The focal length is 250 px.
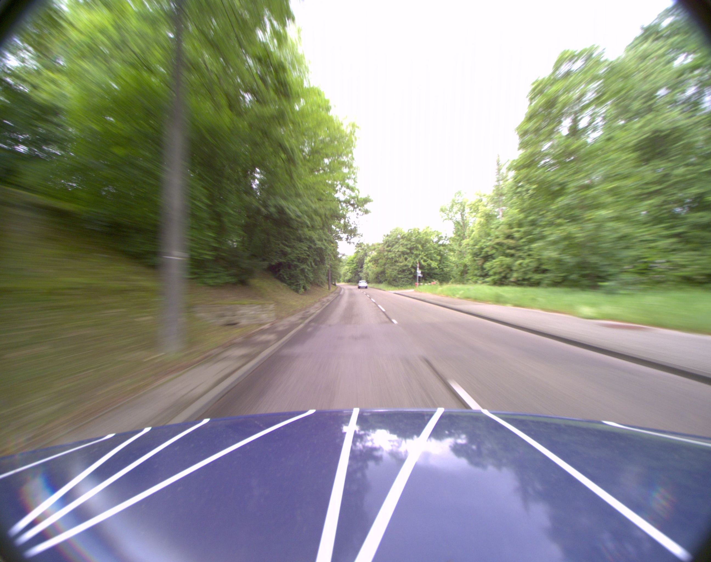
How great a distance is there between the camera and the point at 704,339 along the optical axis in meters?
5.63

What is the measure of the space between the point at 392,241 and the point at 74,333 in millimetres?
39256

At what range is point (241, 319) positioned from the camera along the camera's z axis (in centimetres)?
824

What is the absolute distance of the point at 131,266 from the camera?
741 cm

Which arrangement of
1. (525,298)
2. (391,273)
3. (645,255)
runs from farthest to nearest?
(391,273)
(645,255)
(525,298)

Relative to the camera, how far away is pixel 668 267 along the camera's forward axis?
13527 millimetres

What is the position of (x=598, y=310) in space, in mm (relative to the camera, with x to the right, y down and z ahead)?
(8878, 965, 9179)

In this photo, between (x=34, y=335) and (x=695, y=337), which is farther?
(x=695, y=337)

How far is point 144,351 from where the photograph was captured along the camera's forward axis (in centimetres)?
457

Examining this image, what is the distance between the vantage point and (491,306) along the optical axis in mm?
13788

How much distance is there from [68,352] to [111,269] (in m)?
3.88

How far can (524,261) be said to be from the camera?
22.7 meters

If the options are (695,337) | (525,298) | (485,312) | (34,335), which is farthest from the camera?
(525,298)

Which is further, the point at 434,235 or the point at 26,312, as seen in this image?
the point at 434,235

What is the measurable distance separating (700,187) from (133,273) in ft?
85.7

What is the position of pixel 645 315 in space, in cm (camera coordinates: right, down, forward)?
(887, 98, 767)

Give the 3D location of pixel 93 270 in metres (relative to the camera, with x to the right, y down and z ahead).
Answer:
(-6.40, -0.31, 6.07)

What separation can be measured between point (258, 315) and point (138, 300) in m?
3.36

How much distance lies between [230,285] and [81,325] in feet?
22.2

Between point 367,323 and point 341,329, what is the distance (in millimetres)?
1903

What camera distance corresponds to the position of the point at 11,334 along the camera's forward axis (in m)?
3.56

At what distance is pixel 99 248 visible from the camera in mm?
7222

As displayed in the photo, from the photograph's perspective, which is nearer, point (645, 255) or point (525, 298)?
point (525, 298)
